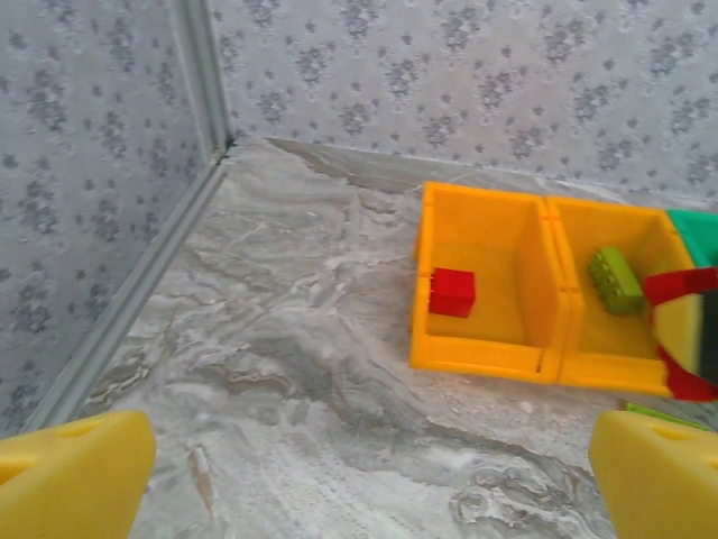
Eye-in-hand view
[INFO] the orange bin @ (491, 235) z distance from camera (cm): 46.7
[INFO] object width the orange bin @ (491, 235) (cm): 12.3
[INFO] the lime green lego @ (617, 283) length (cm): 7.0
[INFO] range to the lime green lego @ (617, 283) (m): 0.425
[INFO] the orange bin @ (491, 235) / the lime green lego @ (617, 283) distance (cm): 12.9
